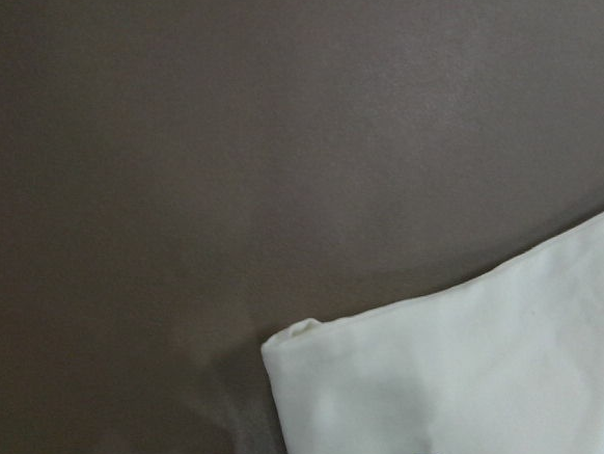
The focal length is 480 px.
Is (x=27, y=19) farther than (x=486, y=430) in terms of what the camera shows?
No

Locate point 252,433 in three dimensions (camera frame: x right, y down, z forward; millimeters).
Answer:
(-16, 66, 154)

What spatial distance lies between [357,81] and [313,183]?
4.0cm

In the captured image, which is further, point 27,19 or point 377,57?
point 377,57

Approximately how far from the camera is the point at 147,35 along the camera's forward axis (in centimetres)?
14.3

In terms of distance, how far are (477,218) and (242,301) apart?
0.322 feet

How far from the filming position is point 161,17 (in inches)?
5.70

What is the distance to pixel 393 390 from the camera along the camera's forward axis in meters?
0.165

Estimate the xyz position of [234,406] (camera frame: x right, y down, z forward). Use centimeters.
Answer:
(-2.1, 5.6, 15.2)

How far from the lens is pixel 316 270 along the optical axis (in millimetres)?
163

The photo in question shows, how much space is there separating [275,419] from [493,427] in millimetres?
83

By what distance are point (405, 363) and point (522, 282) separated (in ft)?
0.204

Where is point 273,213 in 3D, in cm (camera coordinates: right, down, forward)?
(-0.9, -0.4, 15.8)

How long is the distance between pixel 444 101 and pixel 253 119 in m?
0.076

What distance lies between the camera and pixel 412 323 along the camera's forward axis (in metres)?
0.169

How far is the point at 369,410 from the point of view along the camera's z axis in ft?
0.533

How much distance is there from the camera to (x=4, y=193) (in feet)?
0.423

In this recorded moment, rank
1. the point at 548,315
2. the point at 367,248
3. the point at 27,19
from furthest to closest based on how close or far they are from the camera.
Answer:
the point at 548,315 > the point at 367,248 > the point at 27,19

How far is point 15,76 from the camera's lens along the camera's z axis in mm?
130

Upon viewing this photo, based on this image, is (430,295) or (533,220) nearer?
(430,295)

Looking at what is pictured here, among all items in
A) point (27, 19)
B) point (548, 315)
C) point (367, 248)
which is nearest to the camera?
point (27, 19)

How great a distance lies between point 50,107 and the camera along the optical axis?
0.133 m
